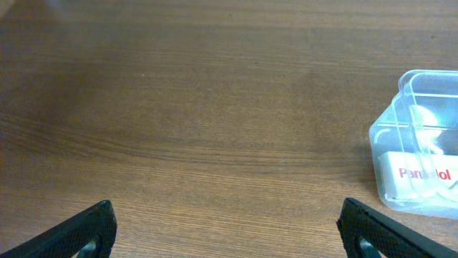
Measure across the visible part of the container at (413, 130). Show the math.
Physical span ≈ 15.8 cm
Edges: (413, 70), (413, 213)
Span in the image = 213 - 70 = 143 px
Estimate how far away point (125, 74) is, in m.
0.386
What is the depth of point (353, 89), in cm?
34.7
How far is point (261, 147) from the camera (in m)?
0.312
